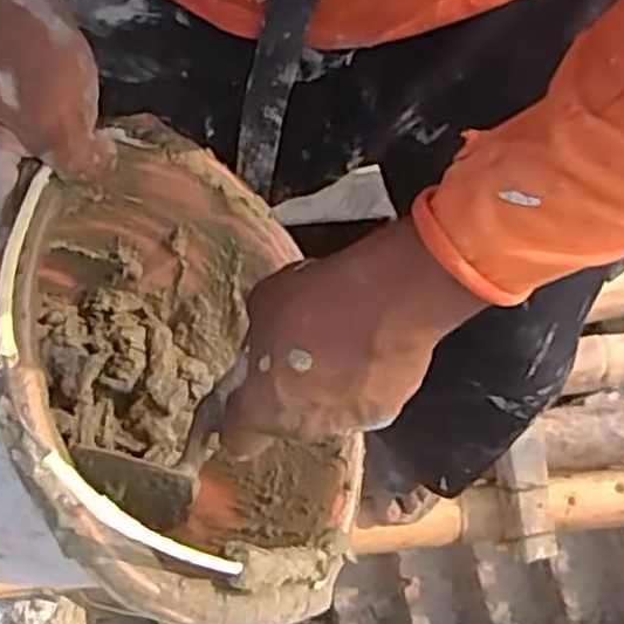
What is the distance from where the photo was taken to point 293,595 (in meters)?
0.43

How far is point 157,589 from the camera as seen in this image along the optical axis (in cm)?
35.5

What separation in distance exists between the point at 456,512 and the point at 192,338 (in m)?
0.60

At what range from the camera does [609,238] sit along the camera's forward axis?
0.32 metres

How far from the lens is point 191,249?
1.830 feet

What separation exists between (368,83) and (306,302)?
0.20 m

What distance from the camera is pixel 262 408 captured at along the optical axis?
384mm

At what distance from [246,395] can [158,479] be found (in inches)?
2.93

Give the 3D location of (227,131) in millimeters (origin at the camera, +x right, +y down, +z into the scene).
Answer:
(-53, -109, 520)

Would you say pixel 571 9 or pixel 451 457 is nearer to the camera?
pixel 571 9

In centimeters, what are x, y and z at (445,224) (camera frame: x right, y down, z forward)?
(5.0, -3.3, 32.9)

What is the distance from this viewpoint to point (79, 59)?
36.5 centimetres

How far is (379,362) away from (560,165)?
0.11 m

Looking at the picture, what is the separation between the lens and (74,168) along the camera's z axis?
1.233 ft

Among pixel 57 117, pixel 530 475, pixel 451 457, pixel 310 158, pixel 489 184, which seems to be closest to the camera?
pixel 489 184

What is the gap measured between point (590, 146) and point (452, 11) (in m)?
0.19

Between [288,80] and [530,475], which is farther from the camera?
[530,475]

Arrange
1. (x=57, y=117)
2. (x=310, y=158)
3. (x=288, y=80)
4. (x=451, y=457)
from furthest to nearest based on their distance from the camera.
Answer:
(x=451, y=457) > (x=310, y=158) > (x=288, y=80) > (x=57, y=117)

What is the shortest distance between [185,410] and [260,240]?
0.416ft

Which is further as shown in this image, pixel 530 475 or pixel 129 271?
pixel 530 475

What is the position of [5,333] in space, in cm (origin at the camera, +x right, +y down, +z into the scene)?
(-11.3, 0.8, 29.9)

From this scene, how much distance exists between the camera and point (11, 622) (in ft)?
3.43

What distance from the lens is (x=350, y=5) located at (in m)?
0.43
